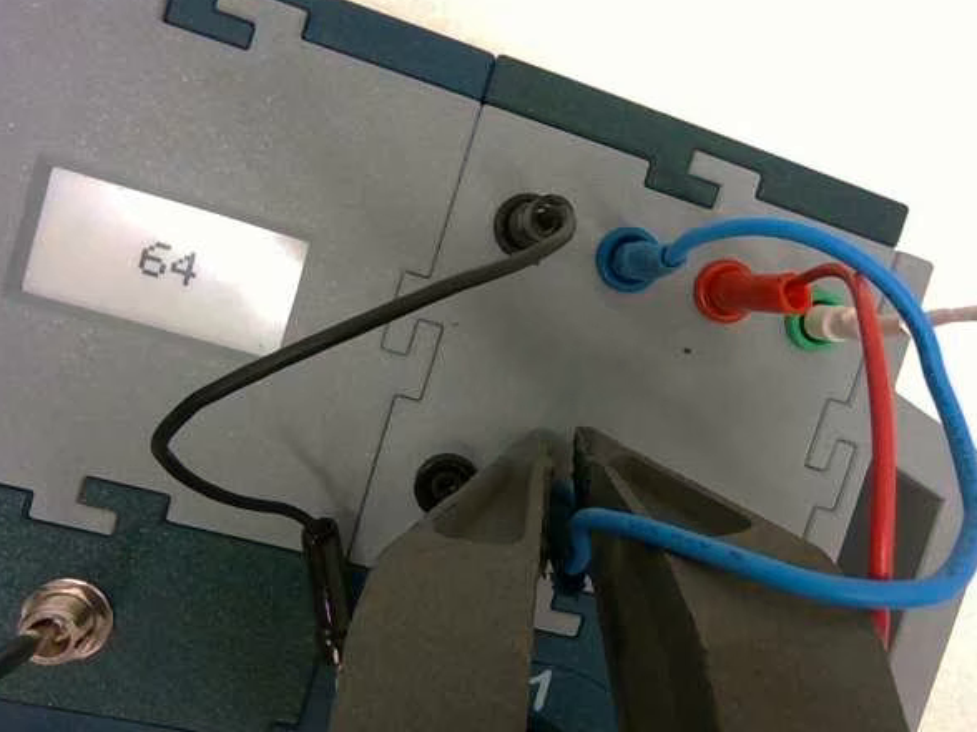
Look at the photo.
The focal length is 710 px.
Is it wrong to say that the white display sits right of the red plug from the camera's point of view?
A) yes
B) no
A
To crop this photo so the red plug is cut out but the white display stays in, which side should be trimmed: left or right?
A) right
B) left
A
